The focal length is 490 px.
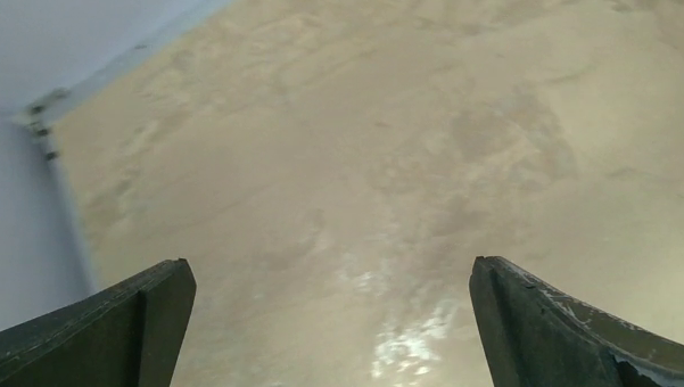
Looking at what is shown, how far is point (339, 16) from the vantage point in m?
0.420

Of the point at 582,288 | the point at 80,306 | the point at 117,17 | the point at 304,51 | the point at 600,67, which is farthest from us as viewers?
the point at 117,17

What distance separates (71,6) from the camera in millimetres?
433

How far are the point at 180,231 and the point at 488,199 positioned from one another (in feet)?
0.833

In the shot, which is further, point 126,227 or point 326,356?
point 126,227

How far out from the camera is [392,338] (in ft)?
1.150

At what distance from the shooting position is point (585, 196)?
33.4 cm

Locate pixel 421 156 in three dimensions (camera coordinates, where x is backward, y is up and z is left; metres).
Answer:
(-0.373, 0.028, -0.061)

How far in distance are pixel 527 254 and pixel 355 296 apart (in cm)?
12.7

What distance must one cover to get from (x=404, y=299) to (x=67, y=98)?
0.390 metres

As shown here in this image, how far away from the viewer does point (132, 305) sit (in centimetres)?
11.0

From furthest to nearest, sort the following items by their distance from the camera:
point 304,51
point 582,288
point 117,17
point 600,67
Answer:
point 117,17 > point 304,51 > point 600,67 > point 582,288

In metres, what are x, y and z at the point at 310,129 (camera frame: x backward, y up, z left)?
(-0.405, 0.053, 0.026)

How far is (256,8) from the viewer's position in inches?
17.61

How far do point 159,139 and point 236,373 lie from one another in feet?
0.707

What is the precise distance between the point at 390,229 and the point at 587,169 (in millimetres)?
146

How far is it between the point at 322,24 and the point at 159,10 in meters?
0.170

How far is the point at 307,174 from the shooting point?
0.397m

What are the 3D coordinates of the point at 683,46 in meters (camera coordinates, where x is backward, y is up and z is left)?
(-0.336, 0.105, -0.244)

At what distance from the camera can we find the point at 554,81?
0.356 m

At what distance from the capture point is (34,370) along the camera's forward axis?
7.8 cm

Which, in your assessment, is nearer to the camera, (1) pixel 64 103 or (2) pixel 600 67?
(2) pixel 600 67
